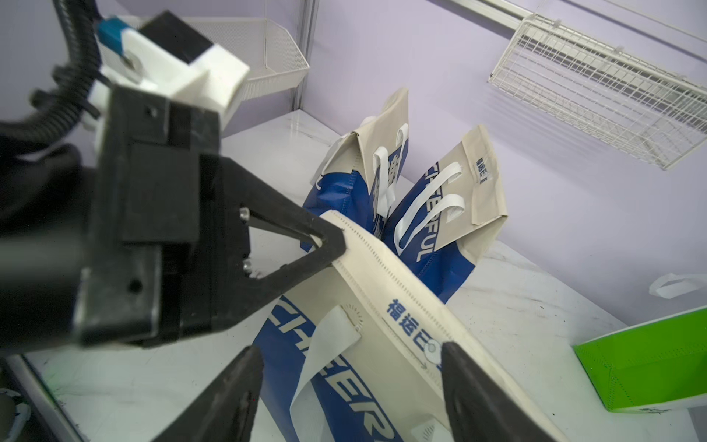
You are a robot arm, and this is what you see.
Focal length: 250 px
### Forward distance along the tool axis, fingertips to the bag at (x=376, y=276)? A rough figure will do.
approximately 6 cm

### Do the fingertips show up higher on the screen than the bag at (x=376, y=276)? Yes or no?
no

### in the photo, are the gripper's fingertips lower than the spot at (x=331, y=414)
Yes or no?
no

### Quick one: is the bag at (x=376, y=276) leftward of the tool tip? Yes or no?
no

